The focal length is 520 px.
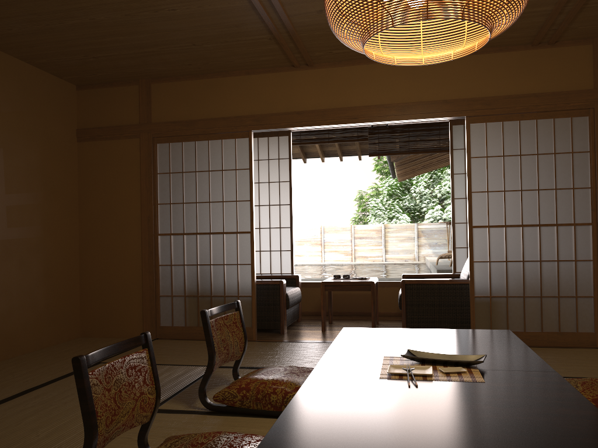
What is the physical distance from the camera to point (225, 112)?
4.83 meters

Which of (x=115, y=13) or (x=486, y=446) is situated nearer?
(x=486, y=446)

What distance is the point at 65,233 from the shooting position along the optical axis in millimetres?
4930

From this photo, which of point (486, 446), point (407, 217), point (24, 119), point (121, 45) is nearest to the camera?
point (486, 446)

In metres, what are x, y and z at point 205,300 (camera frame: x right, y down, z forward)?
(-1.43, 1.01, 7.89)

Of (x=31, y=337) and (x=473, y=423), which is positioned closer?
(x=473, y=423)

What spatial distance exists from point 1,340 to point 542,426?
4.06 m

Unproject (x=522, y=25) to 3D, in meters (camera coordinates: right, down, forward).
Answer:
(1.69, -1.57, 3.90)

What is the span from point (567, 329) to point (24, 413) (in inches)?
272

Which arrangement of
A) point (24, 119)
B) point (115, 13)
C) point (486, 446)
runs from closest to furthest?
point (486, 446), point (115, 13), point (24, 119)

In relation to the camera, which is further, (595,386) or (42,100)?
(42,100)

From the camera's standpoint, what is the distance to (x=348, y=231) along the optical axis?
12.4 m

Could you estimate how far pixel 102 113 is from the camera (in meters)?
5.09

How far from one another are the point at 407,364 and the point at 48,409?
201cm

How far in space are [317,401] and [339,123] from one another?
323 centimetres

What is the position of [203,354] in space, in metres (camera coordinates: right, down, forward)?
(-0.78, 0.98, 4.21)

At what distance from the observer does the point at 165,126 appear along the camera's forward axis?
493 cm

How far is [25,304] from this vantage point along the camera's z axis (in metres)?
4.41

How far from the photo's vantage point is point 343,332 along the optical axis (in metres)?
3.11

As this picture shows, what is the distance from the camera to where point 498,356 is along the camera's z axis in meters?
2.41

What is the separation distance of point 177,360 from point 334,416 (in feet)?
8.65

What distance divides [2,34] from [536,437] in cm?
429

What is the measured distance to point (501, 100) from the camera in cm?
431
